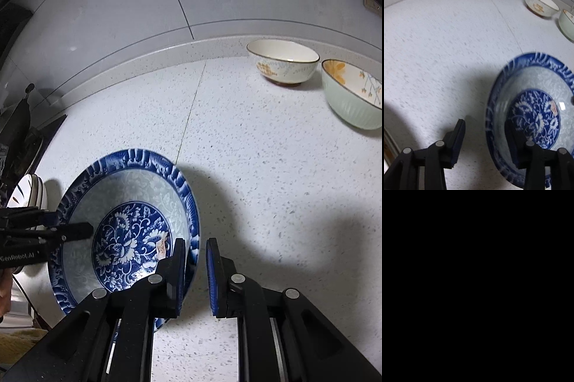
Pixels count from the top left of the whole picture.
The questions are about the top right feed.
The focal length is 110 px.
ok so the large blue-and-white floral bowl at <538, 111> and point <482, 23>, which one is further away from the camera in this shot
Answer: point <482, 23>
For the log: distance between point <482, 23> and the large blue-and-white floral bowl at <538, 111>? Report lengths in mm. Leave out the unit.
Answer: 184
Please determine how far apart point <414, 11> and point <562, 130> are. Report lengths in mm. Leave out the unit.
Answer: 383
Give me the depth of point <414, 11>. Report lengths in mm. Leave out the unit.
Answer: 177
